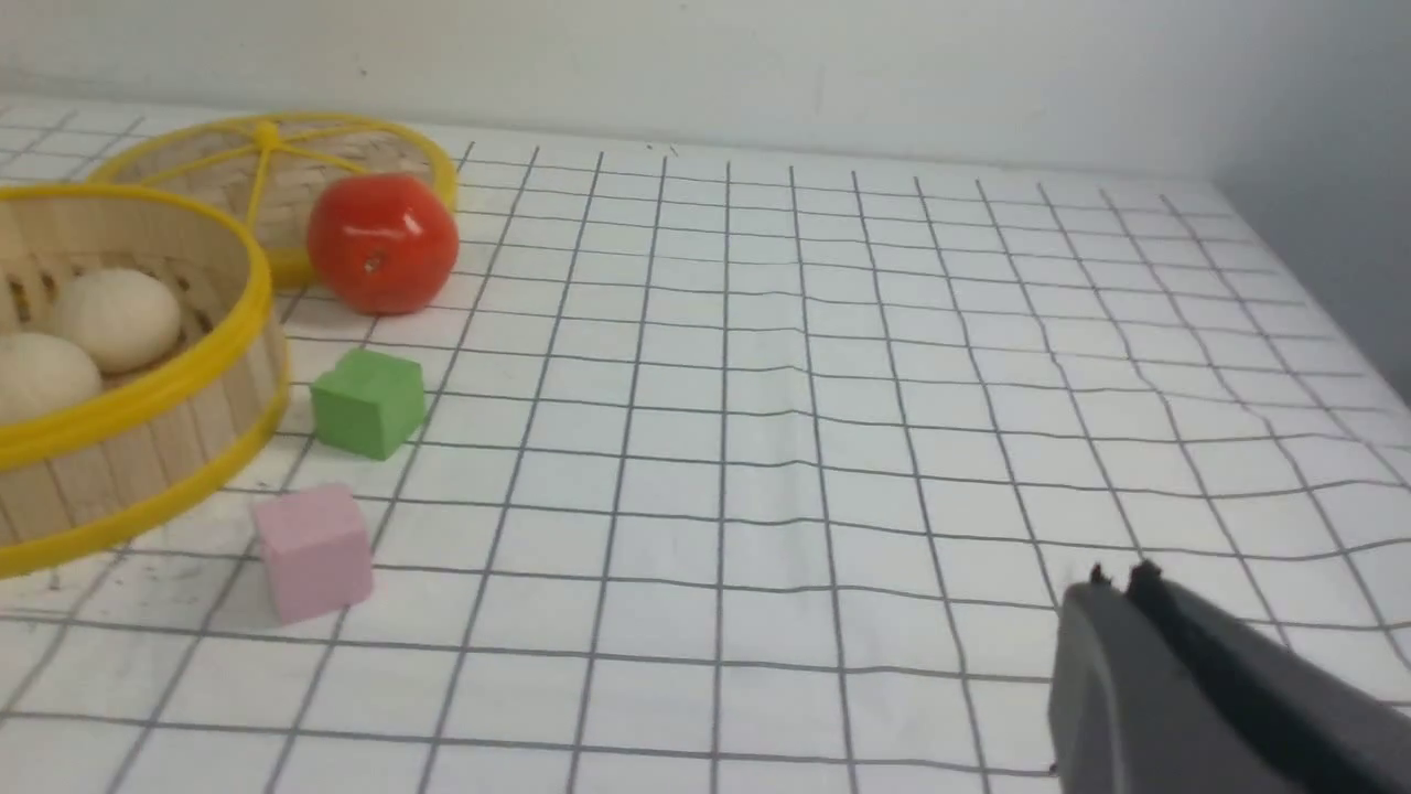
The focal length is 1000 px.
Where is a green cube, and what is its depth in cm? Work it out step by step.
Location: (369, 395)
Edge pixels: (311, 388), (425, 418)
Size in pixels = sqrt((425 - 311)^2 + (418 - 388)^2) = 118 px
True size ≈ 5.3 cm
Distance from the camera = focal length * true size / size in pixels = 1000 * 5.3 / 118 = 44.9 cm
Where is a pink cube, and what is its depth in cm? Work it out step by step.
Location: (315, 549)
Edge pixels: (301, 492), (331, 610)
Size in pixels = sqrt((331 - 301)^2 + (610 - 492)^2) = 122 px
True size ≈ 4.7 cm
Distance from the camera = focal length * true size / size in pixels = 1000 * 4.7 / 122 = 38.5 cm
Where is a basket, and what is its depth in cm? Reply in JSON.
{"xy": [251, 163], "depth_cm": 60.2}
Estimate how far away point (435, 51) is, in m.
0.73
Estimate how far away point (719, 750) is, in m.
0.35
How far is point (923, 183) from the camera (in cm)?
75.0
